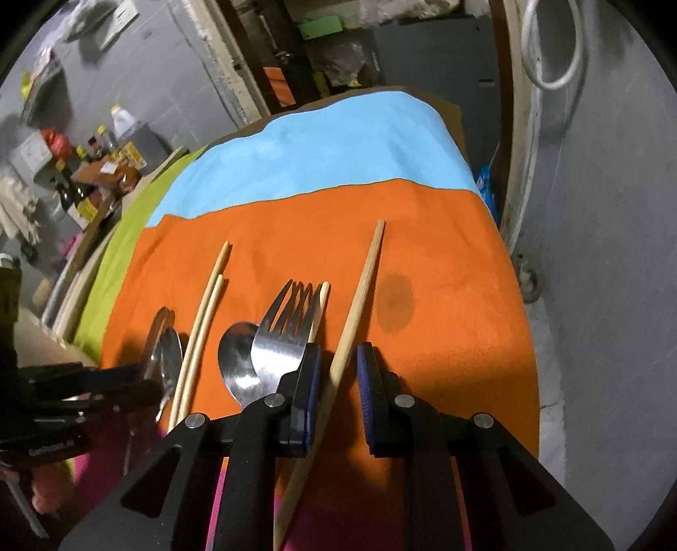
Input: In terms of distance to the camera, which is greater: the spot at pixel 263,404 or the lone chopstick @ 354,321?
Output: the lone chopstick @ 354,321
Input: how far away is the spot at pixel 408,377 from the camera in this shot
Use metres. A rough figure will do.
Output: about 0.10m
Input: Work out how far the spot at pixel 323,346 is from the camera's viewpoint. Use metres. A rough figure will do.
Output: about 0.13m
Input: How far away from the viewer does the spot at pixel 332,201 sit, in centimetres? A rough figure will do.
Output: about 18cm
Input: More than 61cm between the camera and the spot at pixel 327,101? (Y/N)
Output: N
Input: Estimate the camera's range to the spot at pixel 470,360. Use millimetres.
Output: about 99mm
